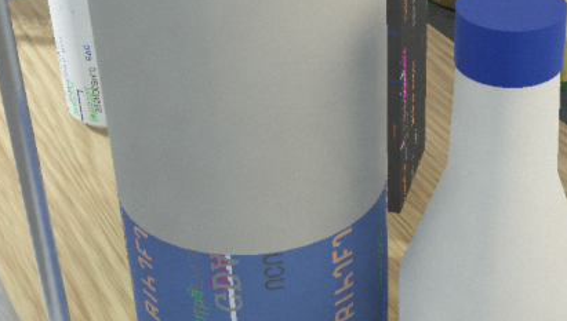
> What's the straight distance from the bottle located at 497,250 over to the spot at pixel 407,228?
About 26.3 centimeters
> Can you tell how far the spot at pixel 403,280 is from the camera?
About 35.9 centimeters
> Estimate the real-world distance between the spot at pixel 95,256 and the spot at pixel 315,120.
About 28.5 centimeters
> From this vantage point, how far off is the bottle located at 497,250?
About 33.1 centimeters
> Measure how far the spot at pixel 95,250 and the spot at pixel 65,250 are from each other.
About 1.5 centimeters
> Which would the camera see as farther away: the spot at pixel 95,250 or the spot at pixel 315,120?
The spot at pixel 95,250
> Distance of the spot at pixel 407,228 from the lens?
About 59.5 centimeters
